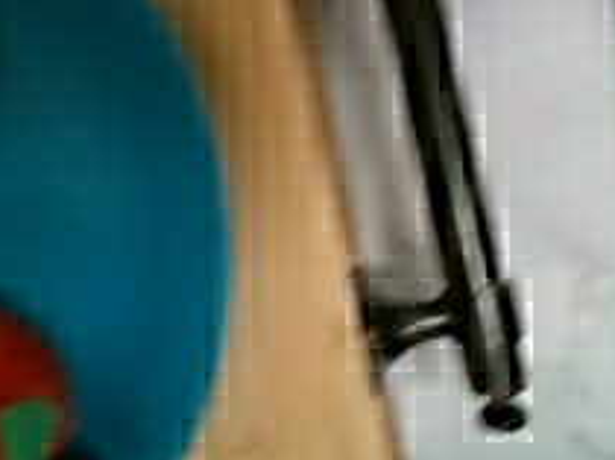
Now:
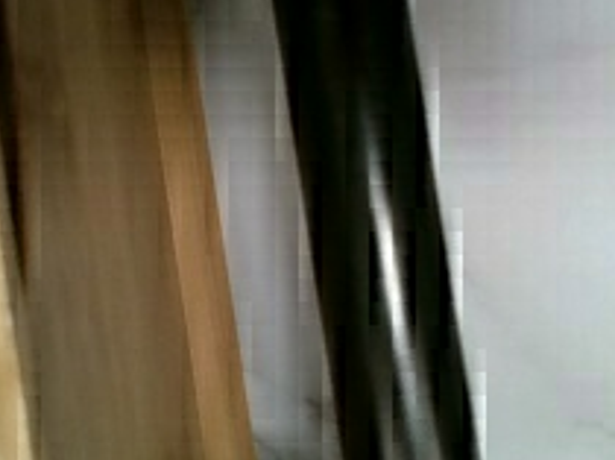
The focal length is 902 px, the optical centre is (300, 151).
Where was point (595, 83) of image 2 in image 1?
[547, 51]
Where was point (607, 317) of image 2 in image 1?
[561, 184]
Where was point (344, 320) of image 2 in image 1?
[428, 146]
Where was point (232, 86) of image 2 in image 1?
[340, 62]
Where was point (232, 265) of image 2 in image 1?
[344, 165]
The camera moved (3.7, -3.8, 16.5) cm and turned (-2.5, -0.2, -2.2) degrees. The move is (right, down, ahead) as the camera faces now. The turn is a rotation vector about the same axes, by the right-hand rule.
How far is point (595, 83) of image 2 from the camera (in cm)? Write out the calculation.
Same point in image 1: (547, 51)
Lens distortion: small
Corrected for the turn = (547, 51) rotated by (2.5, 0.2, 2.2) degrees = (556, 21)
Disparity in y = 21 - 83 = -62 px
Pixels from centre = 21 - 151 = -130 px
Depth = (focal length · move down - pixels from centre · move ahead) / disparity = (902 · (-3.8) - (-130) · 16.5) / (-62) = (-3427.6 - (-2145)) / (-62) = -1282.6 / (-62) = 20.7 cm
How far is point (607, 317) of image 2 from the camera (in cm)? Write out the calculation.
Same point in image 1: (561, 184)
Lens distortion: small
Corrected for the turn = (561, 184) rotated by (2.5, 0.2, 2.2) degrees = (563, 155)
Disparity in y = 155 - 317 = -162 px
Pixels from centre = 155 - 151 = 4 px
Depth = (focal length · move down - pixels from centre · move ahead) / disparity = (902 · (-3.8) - 4 · 16.5) / (-162) = (-3427.6 - 66) / (-162) = -3493.6 / (-162) = 21.6 cm
